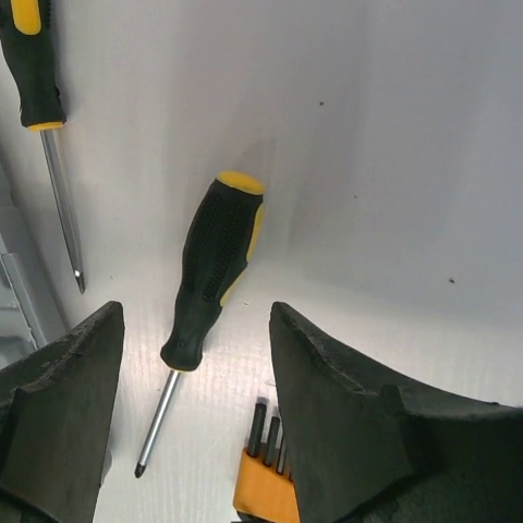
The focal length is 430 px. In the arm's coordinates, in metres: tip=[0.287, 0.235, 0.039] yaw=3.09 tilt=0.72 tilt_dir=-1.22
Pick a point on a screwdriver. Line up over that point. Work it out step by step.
Screwdriver: pixel (224, 229)
Going straight down, the gripper lands at: (207, 296)
Gap right in the image ≈ 0.007 m
Gap up in the image ≈ 0.026 m
Image right, in the arm's axes = (cos(yaw), sin(yaw)) = (cos(3.09), sin(3.09)) = (-0.999, 0.052)
Image up, in the arm's axes = (-sin(yaw), cos(yaw)) = (-0.052, -0.999)
Move = gap right · image right + gap up · image up = 0.007 · (-0.999, 0.052) + 0.026 · (-0.052, -0.999) = (-0.008, -0.026) m
New position = tip + move = (0.287, 0.235) + (-0.008, -0.026) = (0.279, 0.209) m
Length of the move = √((-0.008)² + (-0.026)²) = 0.027 m
Lined up before moving (within 0.02 m)? 0.027 ≥ 0.02, so no
